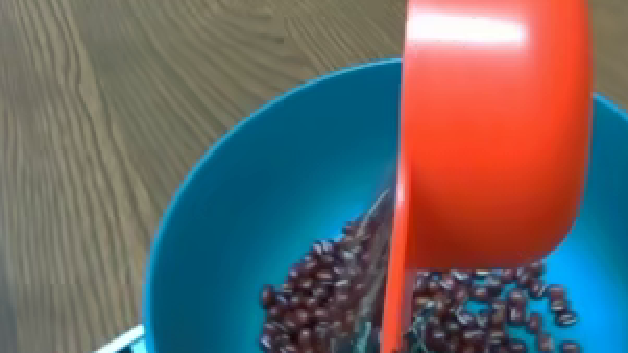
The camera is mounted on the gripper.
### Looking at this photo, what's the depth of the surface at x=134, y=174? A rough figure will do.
39cm.

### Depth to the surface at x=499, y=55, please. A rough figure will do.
9cm.

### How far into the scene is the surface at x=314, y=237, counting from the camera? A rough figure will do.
28cm.

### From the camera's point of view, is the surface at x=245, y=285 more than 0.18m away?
Yes.

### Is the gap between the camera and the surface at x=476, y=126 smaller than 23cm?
Yes.

